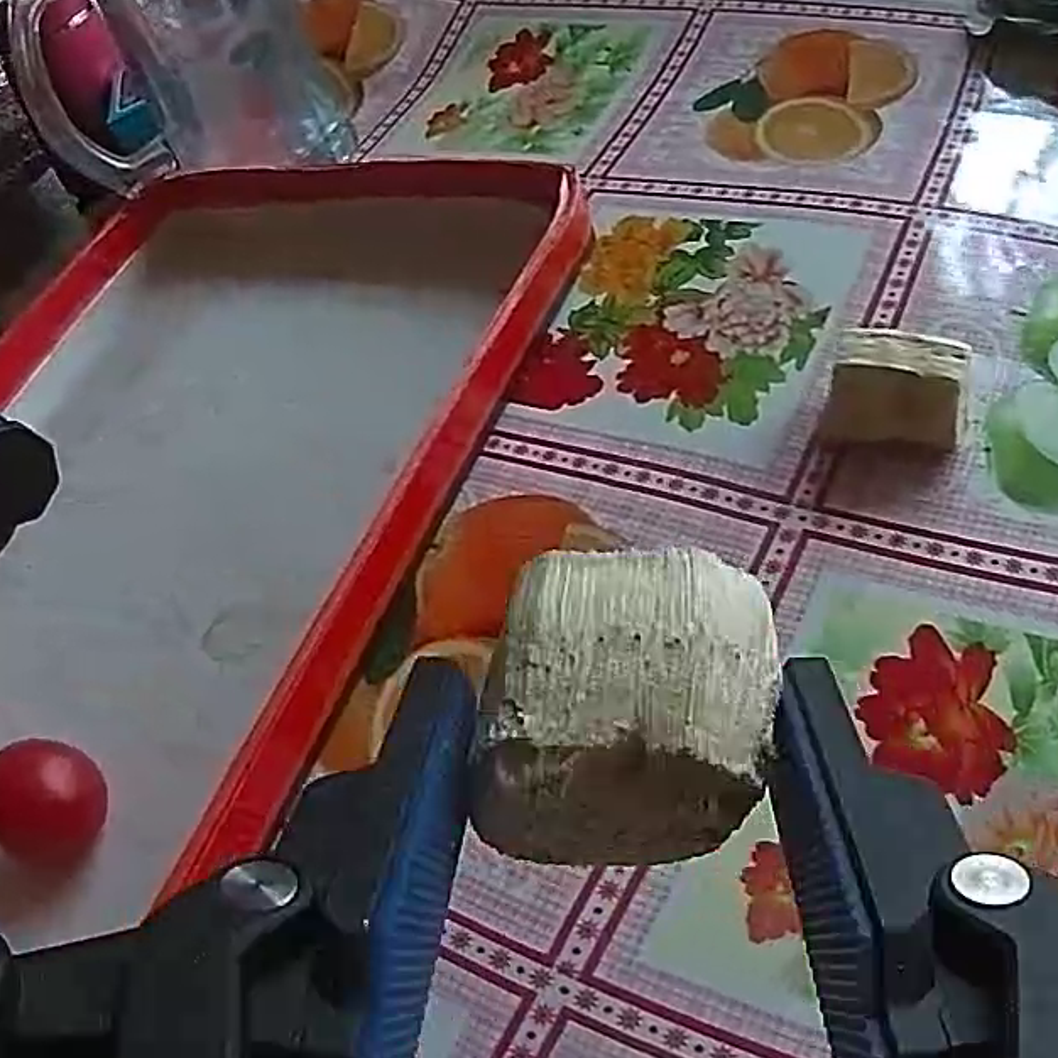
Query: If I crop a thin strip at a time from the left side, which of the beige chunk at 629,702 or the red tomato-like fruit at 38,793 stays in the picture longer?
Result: the beige chunk
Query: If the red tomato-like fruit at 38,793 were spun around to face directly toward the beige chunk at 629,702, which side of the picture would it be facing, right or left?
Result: right
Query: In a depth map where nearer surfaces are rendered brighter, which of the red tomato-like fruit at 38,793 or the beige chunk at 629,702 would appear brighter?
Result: the beige chunk
